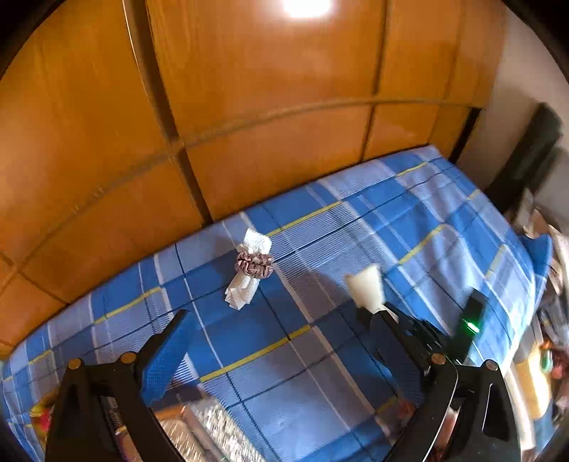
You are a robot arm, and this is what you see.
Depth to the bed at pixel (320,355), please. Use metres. 0.253 m
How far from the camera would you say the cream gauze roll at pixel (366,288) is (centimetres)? 24.6 cm
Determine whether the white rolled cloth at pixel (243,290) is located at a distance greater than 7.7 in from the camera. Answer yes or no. yes
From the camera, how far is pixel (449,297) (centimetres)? 28.1 cm
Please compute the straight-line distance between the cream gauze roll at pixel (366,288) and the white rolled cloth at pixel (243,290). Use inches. 6.2 in
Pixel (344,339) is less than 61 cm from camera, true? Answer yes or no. yes
